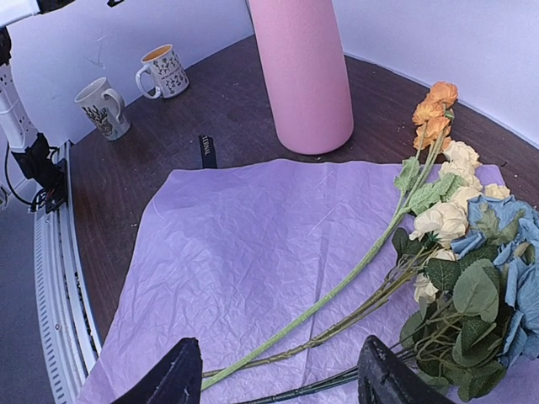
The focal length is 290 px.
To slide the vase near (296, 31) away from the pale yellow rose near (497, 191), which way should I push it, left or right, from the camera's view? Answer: left
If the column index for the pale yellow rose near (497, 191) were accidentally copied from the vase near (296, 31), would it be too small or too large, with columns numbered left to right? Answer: too small
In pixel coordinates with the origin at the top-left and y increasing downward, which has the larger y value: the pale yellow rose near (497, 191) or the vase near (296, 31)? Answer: the pale yellow rose
